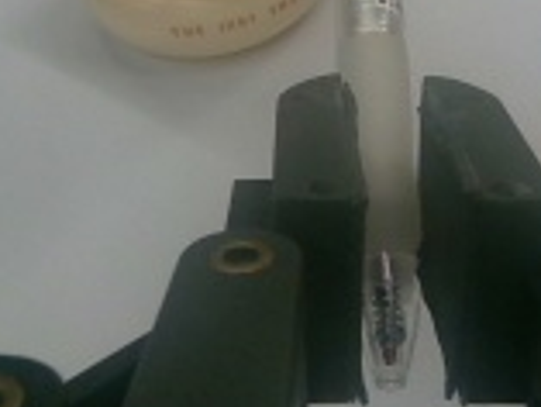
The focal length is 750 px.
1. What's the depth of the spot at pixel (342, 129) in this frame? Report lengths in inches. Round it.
Maybe 4 inches.
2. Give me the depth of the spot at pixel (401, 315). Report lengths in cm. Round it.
Around 9 centimetres.
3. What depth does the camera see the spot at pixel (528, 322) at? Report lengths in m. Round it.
That's 0.08 metres.
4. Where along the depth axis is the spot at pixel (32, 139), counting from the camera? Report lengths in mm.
Roughly 277 millimetres.
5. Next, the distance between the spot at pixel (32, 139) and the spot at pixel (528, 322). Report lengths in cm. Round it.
The distance is about 23 centimetres.
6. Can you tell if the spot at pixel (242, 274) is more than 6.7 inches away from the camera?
no
